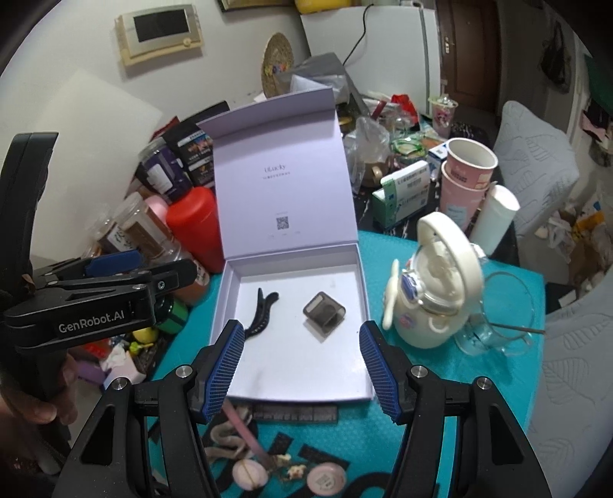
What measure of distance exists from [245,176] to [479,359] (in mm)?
464

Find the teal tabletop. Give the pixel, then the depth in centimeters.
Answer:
[387, 433], 23.3 centimeters

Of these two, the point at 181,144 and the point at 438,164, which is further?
the point at 438,164

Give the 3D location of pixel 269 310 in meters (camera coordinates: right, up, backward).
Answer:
(-0.052, -0.079, -0.372)

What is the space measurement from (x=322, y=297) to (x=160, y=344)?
0.338m

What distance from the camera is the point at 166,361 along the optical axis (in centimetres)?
36.3

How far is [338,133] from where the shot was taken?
1.072 ft

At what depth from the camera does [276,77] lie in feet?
1.575

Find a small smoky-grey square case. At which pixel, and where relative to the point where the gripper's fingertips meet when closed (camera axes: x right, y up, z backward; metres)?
(325,311), offset (0.031, -0.032, -0.186)

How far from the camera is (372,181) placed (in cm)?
48.0

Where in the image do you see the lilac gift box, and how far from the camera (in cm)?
(365,302), 30.6 cm

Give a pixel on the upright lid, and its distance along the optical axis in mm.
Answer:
(281,184), 352 mm

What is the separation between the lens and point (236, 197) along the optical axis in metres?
0.368

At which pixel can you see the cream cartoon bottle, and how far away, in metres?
[433,295], 0.191 metres

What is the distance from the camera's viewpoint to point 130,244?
325 millimetres

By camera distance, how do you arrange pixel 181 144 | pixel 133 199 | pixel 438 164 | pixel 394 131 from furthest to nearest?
1. pixel 394 131
2. pixel 438 164
3. pixel 181 144
4. pixel 133 199

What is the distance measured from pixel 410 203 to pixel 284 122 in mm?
266

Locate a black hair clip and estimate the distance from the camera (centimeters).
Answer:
(263, 312), 35.9 centimeters

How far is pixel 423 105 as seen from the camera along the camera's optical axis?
67.9 centimetres

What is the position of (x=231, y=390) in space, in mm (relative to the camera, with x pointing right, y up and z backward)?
(-107, -197, -310)

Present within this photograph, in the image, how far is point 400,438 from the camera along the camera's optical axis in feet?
0.731

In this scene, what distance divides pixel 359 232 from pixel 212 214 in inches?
10.20

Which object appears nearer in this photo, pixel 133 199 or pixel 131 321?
pixel 131 321
